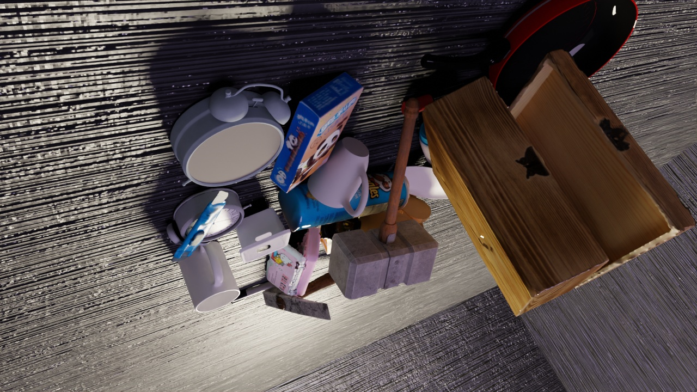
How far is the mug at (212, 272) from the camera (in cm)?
79.8
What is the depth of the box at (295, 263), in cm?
98.4
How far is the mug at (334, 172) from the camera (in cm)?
72.2
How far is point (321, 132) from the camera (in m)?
0.605
